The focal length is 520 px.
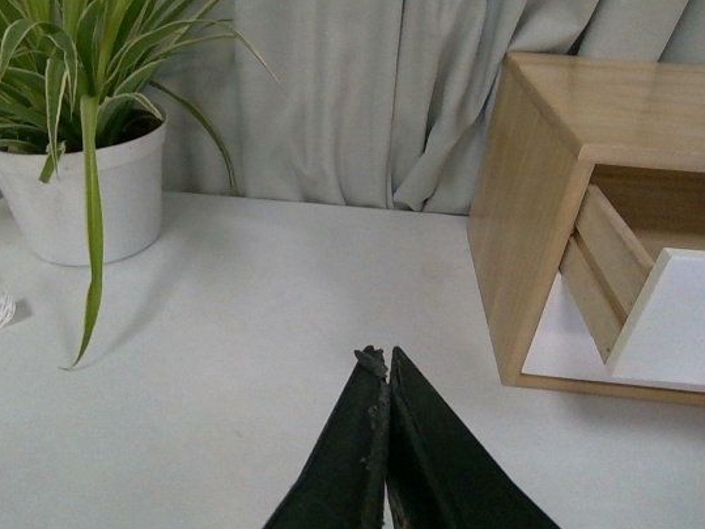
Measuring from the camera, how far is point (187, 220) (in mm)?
612

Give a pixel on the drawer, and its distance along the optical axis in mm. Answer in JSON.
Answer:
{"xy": [695, 320], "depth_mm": 253}

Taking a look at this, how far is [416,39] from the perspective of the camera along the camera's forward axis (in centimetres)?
51.9

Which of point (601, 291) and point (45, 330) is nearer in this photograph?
point (601, 291)

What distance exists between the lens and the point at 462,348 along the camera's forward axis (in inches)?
18.20

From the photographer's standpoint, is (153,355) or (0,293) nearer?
(153,355)

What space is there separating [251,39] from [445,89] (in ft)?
0.687

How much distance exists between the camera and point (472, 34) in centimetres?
51.2

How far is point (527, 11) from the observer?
51.4 cm

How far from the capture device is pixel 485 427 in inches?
15.36

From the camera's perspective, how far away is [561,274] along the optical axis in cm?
35.9

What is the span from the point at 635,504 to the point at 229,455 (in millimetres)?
273

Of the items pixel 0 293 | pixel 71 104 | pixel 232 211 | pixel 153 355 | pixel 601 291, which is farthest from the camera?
pixel 232 211

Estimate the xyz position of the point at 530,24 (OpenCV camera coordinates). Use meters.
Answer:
(0.174, -0.235, 0.517)

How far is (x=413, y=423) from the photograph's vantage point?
7.6 cm

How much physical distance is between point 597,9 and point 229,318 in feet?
1.513

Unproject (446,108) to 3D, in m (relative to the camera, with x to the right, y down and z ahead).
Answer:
(0.099, -0.165, 0.556)

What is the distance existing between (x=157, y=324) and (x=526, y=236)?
318 mm
